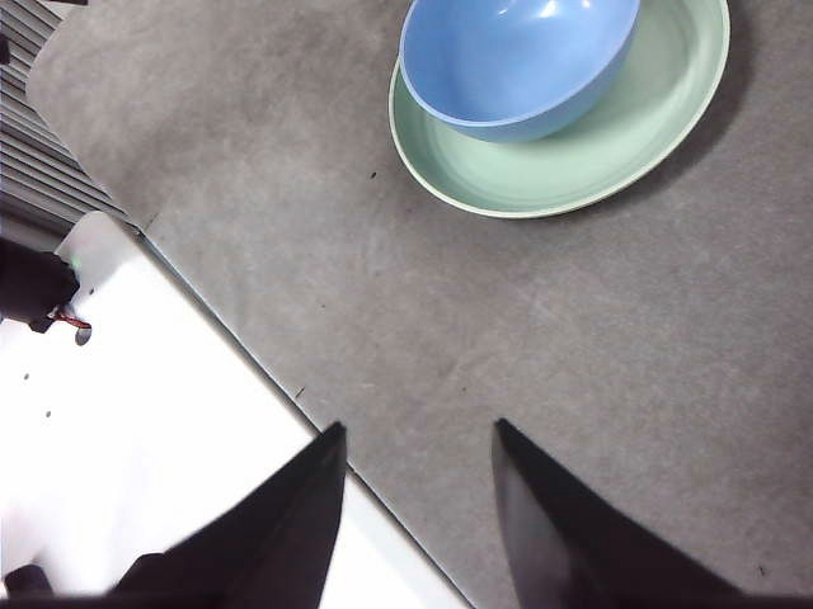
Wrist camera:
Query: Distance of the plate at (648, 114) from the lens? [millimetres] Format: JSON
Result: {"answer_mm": 320}
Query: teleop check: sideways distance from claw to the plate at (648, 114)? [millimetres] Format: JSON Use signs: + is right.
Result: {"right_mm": 128}
